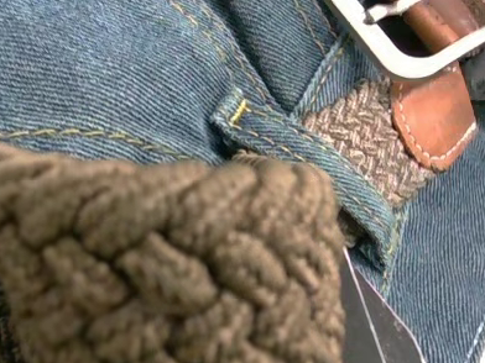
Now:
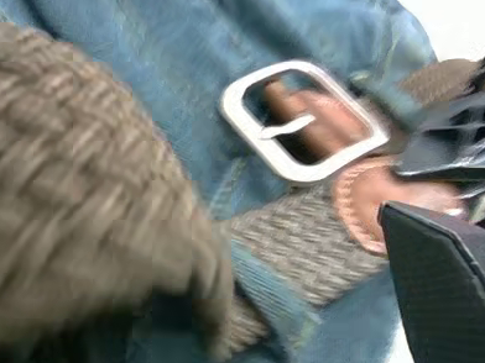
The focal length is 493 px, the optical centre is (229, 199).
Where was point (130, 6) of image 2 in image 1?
out of view
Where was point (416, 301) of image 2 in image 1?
on the gripper
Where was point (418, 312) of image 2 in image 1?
on the gripper
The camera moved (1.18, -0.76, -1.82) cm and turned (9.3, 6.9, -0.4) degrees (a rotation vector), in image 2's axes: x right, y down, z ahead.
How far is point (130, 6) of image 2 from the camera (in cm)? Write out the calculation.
In image 1: out of view, so can't triangulate
Depth by eye ~ 16.1 cm
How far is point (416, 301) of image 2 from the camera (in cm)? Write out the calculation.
In image 1: it moves with the camera, so can't triangulate
Depth by eye ~ 8.2 cm
